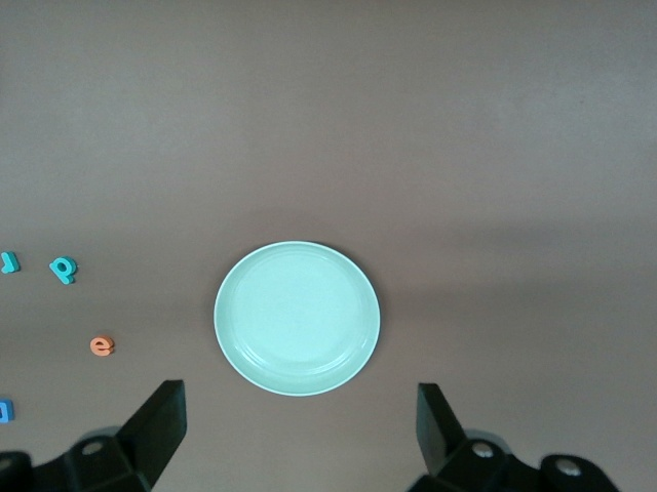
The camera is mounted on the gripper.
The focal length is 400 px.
**Along the gripper's pointing direction, would the pale mint-green plate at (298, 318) lie beyond a 6 inches advance? (yes/no)**
yes

**how far left or right do the fingers have to go to be in line with the pale mint-green plate
Tell me briefly.**
Something like 1.1 inches left.

